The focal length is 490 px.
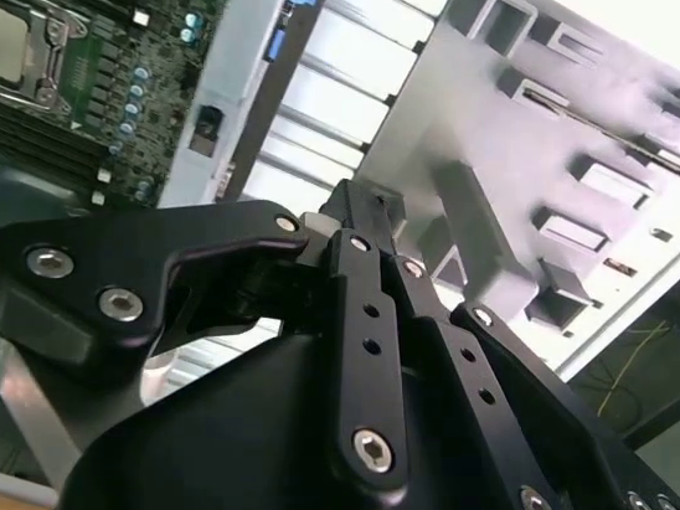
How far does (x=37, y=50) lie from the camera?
29.9 cm

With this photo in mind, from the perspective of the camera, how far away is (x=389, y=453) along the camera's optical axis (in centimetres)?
6.7

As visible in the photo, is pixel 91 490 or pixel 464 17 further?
pixel 464 17

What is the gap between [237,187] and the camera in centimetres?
36.1

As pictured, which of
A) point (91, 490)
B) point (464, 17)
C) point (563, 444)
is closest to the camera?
point (91, 490)

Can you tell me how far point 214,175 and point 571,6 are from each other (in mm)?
260

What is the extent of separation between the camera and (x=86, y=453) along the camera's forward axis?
5.7 centimetres

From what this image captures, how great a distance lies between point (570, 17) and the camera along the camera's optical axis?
0.306 metres

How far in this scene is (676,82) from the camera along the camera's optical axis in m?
0.329

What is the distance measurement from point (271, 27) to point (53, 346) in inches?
5.10

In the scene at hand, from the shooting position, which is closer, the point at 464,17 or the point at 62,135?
the point at 464,17

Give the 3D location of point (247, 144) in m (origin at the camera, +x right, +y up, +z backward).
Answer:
(-0.065, 0.077, -0.340)

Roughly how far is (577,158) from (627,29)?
0.289 ft

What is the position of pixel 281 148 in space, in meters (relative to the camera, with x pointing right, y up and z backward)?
(-0.044, 0.080, -0.362)

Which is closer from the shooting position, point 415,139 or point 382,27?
point 382,27

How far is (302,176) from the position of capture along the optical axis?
37.6cm

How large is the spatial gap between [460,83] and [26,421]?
0.321 m

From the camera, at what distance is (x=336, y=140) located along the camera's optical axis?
0.360 metres

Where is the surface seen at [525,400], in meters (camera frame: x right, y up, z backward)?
(0.040, -0.031, -0.107)

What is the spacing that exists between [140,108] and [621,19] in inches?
12.60

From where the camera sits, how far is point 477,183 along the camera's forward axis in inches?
13.38

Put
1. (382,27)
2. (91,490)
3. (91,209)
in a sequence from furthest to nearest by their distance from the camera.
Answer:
(91,209) > (382,27) > (91,490)

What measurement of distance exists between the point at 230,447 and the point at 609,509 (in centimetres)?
6.4
